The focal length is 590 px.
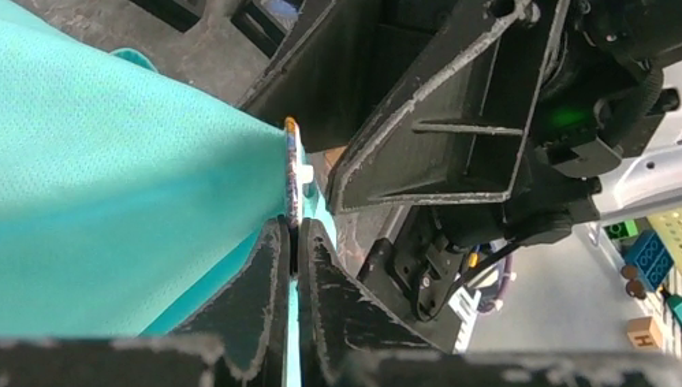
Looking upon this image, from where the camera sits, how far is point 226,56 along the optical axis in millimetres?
428

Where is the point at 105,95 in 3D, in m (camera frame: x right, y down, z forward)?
(-0.071, -0.030, 0.173)

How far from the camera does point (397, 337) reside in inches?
3.08

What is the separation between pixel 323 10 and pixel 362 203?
0.078 m

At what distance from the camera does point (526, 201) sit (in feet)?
1.532

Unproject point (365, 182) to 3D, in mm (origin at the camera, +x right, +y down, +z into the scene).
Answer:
(6, -3, 161)

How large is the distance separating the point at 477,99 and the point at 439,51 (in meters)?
0.033

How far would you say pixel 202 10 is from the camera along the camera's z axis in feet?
1.306

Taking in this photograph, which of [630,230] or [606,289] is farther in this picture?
[630,230]

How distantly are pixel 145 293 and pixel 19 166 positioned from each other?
0.056m

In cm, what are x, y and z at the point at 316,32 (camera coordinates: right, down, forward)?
(-0.9, -5.5, 19.9)

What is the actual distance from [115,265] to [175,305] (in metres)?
0.024

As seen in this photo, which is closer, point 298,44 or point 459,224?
point 298,44

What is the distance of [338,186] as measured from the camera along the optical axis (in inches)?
6.08

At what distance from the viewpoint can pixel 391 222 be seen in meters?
0.517

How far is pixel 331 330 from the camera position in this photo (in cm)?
8.1

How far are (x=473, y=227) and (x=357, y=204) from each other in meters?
0.376

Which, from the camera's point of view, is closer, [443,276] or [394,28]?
[394,28]

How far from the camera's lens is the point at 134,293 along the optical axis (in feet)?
0.631

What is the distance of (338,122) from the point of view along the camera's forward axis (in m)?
0.225

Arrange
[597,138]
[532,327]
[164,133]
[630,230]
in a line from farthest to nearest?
[630,230]
[532,327]
[597,138]
[164,133]

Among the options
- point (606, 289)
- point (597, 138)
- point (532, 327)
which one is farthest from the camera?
point (606, 289)

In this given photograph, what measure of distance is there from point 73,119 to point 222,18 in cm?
28.7
